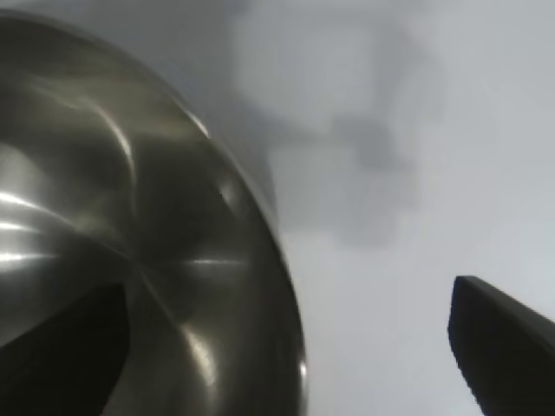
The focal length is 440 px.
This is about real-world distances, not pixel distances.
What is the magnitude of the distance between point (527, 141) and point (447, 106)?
3.8 cm

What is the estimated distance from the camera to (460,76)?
20.4 centimetres

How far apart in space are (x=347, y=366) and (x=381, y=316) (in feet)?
0.098

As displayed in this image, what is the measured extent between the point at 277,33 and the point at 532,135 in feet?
0.414

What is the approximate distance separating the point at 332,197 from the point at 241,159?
0.161 ft

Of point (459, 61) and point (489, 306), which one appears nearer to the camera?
point (489, 306)

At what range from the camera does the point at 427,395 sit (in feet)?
0.692

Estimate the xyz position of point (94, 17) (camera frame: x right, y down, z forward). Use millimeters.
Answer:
(-95, -92, 229)

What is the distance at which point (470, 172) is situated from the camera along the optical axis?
0.669 ft

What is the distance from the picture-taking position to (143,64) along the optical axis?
229 millimetres

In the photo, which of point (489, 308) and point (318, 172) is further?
point (318, 172)

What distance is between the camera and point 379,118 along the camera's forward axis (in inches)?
8.30

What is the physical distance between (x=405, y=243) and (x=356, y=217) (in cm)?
2.6

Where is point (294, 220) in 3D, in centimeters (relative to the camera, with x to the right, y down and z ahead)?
(0.7, 1.1, 22.0)

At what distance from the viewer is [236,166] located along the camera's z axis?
0.223 meters

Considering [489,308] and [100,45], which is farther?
[100,45]

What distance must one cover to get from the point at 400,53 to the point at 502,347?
15.0 cm

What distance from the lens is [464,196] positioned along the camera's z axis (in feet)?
0.672

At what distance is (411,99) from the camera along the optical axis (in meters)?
0.208

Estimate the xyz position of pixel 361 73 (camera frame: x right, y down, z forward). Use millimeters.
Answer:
(38, -59, 212)

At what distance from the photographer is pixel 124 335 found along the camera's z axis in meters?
0.120
